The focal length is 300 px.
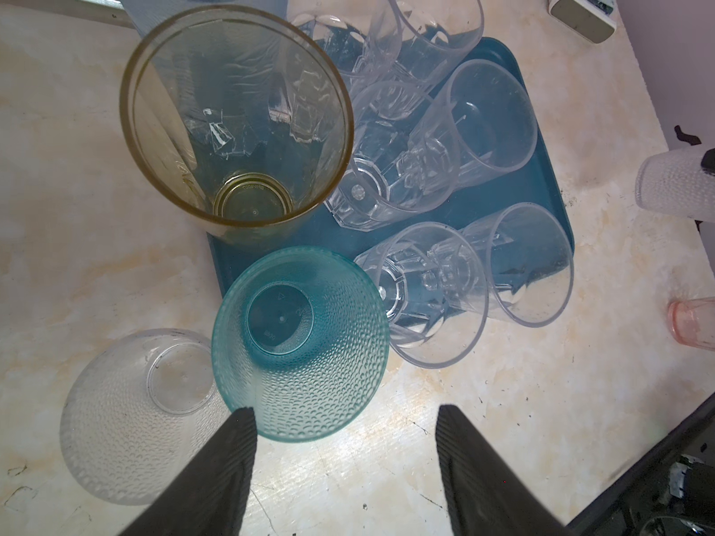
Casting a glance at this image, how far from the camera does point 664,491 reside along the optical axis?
0.366 m

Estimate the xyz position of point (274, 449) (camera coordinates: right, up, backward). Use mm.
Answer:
(-64, -128, -228)

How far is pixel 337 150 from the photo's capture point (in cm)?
12.6

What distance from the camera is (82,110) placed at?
203mm

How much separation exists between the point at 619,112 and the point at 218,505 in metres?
0.631

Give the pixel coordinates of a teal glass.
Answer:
(300, 343)

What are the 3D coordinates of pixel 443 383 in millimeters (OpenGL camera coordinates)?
(80, -101, -291)

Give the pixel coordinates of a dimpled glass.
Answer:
(132, 418)

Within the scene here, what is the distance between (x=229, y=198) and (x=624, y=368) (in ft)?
1.578

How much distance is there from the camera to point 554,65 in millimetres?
415

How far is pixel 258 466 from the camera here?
0.223 m

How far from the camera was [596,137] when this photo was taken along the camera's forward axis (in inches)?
16.89

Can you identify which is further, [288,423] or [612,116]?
[612,116]

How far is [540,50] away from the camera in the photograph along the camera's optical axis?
0.407 meters

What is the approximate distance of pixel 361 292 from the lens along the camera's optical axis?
6.04 inches

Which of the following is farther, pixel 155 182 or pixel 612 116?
pixel 612 116

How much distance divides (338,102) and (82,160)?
203mm

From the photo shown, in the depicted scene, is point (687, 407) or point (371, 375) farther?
point (687, 407)

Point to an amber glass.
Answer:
(235, 121)

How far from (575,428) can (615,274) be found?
0.628 feet
